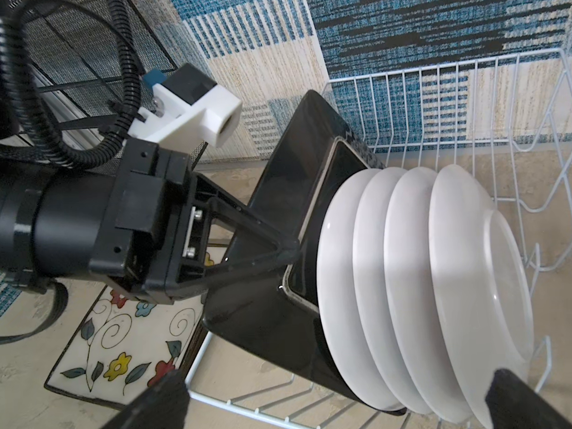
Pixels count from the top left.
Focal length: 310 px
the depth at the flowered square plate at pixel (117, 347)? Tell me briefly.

Close to 47.1 centimeters.

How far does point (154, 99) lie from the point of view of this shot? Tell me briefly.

Roughly 21.9 centimeters.

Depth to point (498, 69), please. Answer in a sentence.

The camera is 38.6 centimeters from point (498, 69).

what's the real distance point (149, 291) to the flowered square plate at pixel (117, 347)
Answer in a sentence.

They're about 35.9 centimeters apart.

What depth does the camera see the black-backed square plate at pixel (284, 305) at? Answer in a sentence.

That's 21.3 centimeters.

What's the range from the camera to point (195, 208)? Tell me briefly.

Estimated at 19.3 centimeters.

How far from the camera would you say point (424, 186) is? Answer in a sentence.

Its depth is about 22.5 centimeters.

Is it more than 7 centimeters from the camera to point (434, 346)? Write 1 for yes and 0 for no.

1

